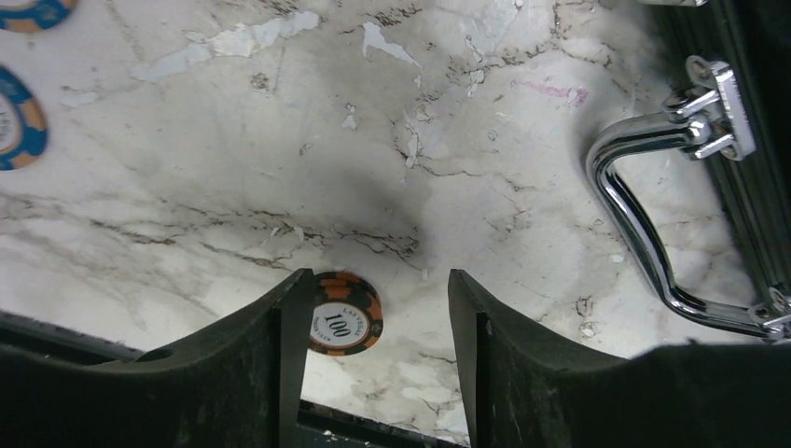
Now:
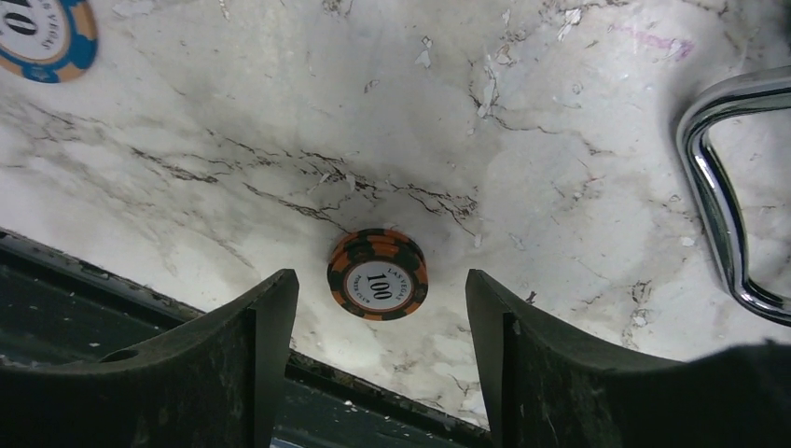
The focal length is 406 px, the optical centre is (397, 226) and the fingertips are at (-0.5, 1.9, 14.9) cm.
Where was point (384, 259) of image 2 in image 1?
[338, 301]
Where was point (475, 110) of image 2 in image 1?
[403, 162]
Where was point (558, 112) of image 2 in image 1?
[478, 157]
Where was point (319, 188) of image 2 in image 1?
[271, 240]
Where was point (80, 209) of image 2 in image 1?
[46, 278]
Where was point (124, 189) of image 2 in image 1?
[87, 256]
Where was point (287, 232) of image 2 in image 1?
[247, 282]
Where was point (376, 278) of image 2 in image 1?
[333, 318]
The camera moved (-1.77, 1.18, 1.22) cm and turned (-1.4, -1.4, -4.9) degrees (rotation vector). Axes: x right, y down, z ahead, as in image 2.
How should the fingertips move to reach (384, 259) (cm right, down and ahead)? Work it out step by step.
In image 1: (338, 301)
Lens distortion: small
Corrected for the turn = (338, 301) rotated by (1.4, 1.4, 4.9) degrees = (343, 286)
Shift in x = 343 − 384 = -41 px
Pixels from centre = 343 − 397 = -54 px
Depth = (focal length × move right − pixels from centre × move ahead) ÷ shift = (406 × (-1.77) − (-54) × 1.22) ÷ (-41) = (-718.62 − (-65.88)) ÷ (-41) = -652.74 ÷ (-41) = 15.9 cm
Right of the camera = (x − centre x) × depth ÷ focal length = (384 − 397) × 15.9 ÷ 406 = -0.5 cm
Down from the camera = (y − centre y) × depth ÷ focal length = (259 − 226) × 15.9 ÷ 406 = 1.3 cm
Offset = (right, down, depth) − fingertips = (-0.5, 1.3, 15.9) − (-0.5, 1.9, 14.9) = (0.0, -0.6, 1.0) cm
Between the fingers? maybe
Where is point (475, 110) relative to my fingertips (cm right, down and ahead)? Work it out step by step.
In image 1: (403, 162)
Lens distortion: small
Corrected for the turn = (403, 162) rotated by (1.4, 1.4, 4.9) degrees = (419, 153)
Shift in x = 419 − 475 = -56 px
Pixels from centre = 419 − 397 = 22 px
Depth = (focal length × move right − pixels from centre × move ahead) ÷ shift = (406 × (-1.77) − 22 × 1.22) ÷ (-56) = (-718.62 − 26.84) ÷ (-56) = -745.46 ÷ (-56) = 13.3 cm
Right of the camera = (x − centre x) × depth ÷ focal length = (475 − 397) × 13.3 ÷ 406 = 2.6 cm
Down from the camera = (y − centre y) × depth ÷ focal length = (110 − 226) × 13.3 ÷ 406 = -3.8 cm
Offset = (right, down, depth) − fingertips = (2.6, -3.8, 13.3) − (-0.5, 1.9, 14.9) = (3.1, -5.7, -1.6) cm
Between the fingers? no
